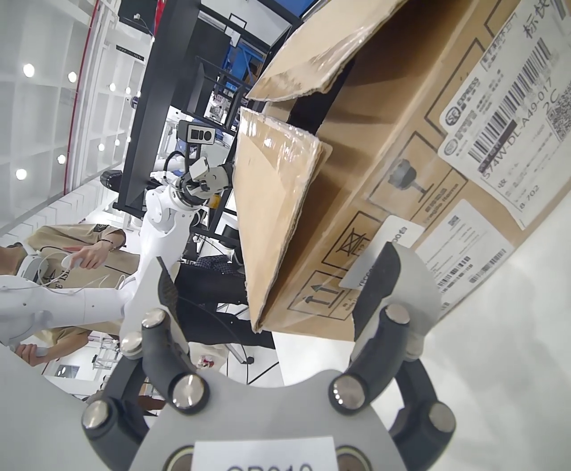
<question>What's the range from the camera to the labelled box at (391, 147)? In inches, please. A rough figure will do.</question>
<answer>Roughly 3 inches.</answer>
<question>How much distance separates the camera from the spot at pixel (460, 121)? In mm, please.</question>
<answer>Roughly 87 millimetres.</answer>
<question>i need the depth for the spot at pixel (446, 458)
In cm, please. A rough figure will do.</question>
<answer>Roughly 15 centimetres.</answer>
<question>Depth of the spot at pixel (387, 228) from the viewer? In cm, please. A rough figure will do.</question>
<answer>Roughly 11 centimetres.</answer>
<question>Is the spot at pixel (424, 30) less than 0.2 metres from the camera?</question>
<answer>Yes.</answer>
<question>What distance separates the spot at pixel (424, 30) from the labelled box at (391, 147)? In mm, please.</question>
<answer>Roughly 55 millimetres.</answer>
